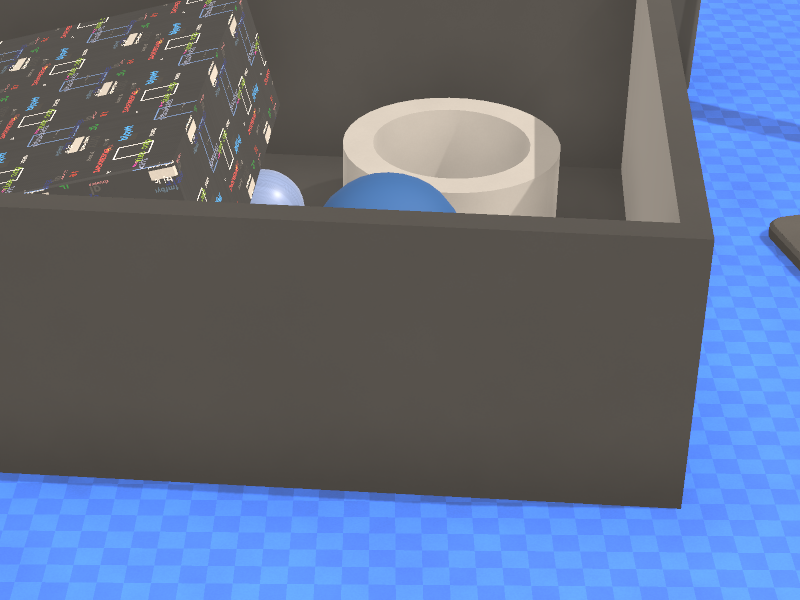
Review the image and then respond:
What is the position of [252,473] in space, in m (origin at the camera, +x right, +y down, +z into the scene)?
(-0.058, 0.068, 0.681)

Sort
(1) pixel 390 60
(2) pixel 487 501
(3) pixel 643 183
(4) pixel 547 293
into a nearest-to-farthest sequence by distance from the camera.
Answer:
(4) pixel 547 293, (2) pixel 487 501, (3) pixel 643 183, (1) pixel 390 60

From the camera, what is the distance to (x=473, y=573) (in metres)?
0.64

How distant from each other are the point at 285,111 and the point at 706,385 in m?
0.29

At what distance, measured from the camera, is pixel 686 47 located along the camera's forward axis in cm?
98.9

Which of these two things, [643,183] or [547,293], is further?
[643,183]

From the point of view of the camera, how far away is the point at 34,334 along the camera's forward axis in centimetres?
65.5

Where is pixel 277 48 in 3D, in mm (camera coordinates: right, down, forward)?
(-64, -131, 900)

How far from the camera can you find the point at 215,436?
673 millimetres

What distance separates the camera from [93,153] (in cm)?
71.8

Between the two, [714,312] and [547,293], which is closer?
[547,293]

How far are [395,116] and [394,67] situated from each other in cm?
5.0

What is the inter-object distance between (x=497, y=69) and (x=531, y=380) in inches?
11.39

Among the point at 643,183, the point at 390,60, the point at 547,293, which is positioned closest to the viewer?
the point at 547,293

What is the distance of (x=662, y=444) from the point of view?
661mm

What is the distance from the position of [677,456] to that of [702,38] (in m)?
0.49

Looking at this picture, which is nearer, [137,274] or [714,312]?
[137,274]

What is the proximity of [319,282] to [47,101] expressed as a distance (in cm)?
21.6

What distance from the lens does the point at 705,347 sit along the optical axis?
0.78m

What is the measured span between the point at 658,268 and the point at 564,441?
0.272 ft

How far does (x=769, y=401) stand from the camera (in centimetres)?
74.1

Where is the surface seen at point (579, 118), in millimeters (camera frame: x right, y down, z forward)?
(94, -95, 909)

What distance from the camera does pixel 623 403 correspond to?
0.65 metres
